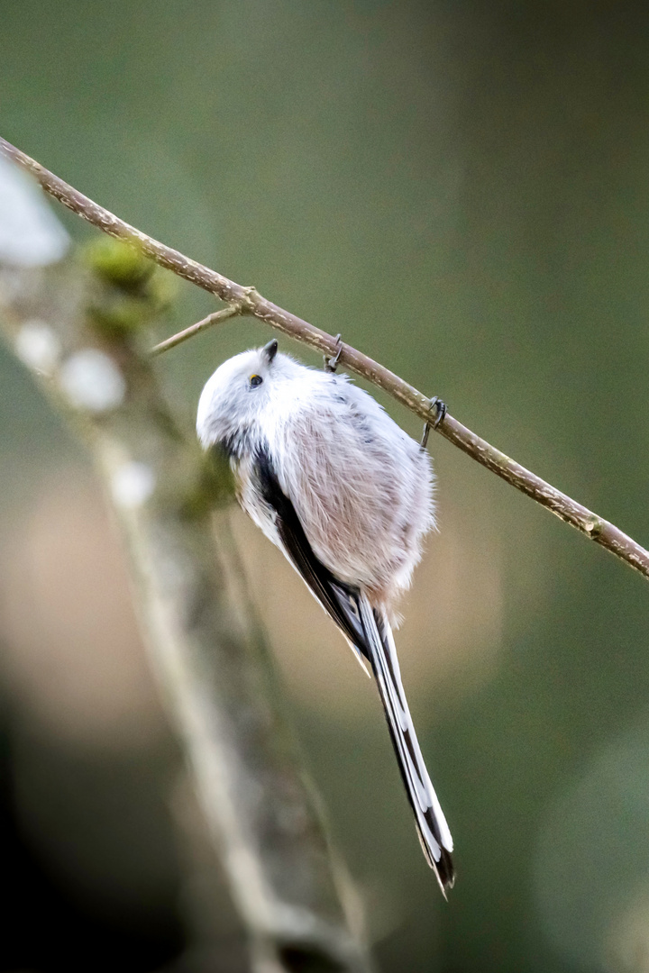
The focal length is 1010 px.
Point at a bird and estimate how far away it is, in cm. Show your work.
Pixel: (337, 522)
Opposite edges: (270, 342), (453, 879)
Apparent span = sqrt((453 - 270)^2 + (879 - 342)^2) = 567 px
Actual span ≈ 13.2 cm
Distance = focal length * actual span / apparent span = 1010 * 13.2 / 567 = 23.5 cm
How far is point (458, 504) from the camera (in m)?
0.279
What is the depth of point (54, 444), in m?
0.259
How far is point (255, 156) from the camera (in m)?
0.283
